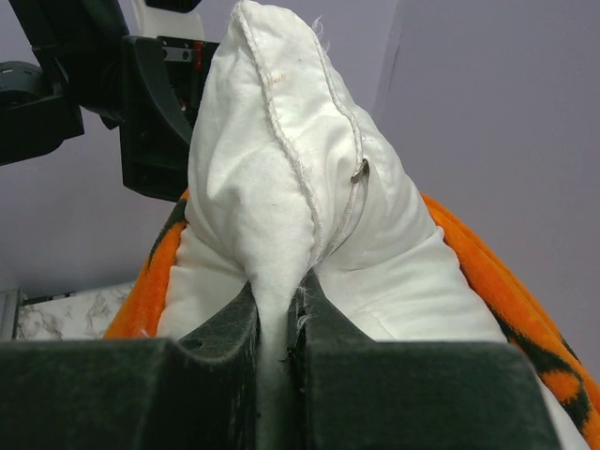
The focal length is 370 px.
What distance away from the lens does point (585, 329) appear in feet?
1.653

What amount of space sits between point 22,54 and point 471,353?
0.669m

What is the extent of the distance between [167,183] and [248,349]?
0.217 metres

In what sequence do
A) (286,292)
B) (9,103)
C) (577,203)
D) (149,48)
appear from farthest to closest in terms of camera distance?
1. (577,203)
2. (9,103)
3. (149,48)
4. (286,292)

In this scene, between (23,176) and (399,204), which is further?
(23,176)

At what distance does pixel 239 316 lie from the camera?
0.092m

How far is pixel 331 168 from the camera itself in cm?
13.8

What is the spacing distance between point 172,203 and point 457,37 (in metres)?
0.617

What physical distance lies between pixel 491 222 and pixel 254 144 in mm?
586

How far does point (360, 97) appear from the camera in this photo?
79.0cm

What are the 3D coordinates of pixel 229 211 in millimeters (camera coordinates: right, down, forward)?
(-26, -5, 130)

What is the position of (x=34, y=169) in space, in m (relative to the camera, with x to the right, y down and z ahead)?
(-0.447, -0.096, 0.609)

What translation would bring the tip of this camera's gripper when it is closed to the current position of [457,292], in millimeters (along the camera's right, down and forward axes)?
(78, 12, 18)

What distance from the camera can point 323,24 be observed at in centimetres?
66.5

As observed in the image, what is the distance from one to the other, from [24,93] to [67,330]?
0.543m

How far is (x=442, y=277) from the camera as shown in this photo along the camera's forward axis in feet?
0.553

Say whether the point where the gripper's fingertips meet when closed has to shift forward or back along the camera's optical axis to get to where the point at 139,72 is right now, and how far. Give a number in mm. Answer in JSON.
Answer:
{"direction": "forward", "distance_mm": 71}

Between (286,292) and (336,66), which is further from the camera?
(336,66)

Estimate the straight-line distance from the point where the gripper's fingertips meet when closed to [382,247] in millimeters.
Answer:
44

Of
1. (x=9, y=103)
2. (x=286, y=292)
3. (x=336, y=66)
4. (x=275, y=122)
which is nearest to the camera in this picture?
(x=286, y=292)

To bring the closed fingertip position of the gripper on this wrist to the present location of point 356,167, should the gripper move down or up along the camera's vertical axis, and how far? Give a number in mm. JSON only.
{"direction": "up", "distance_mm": 41}

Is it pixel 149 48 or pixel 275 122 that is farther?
pixel 149 48

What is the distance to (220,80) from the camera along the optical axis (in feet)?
0.501

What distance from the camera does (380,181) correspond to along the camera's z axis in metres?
0.151

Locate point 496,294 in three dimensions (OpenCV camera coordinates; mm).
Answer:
(93, 32, 174)

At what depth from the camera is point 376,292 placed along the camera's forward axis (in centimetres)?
15.6

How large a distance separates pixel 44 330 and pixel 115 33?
62.3 centimetres
